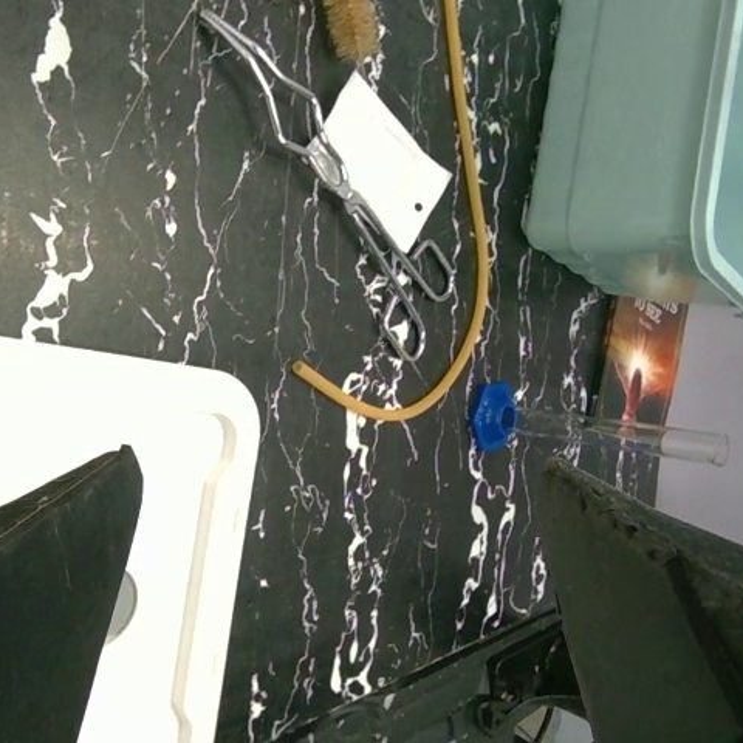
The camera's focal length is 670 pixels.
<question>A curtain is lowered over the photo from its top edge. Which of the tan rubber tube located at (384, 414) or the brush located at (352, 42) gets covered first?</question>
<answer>the brush</answer>
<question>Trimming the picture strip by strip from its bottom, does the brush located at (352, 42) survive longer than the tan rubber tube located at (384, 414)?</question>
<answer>yes</answer>
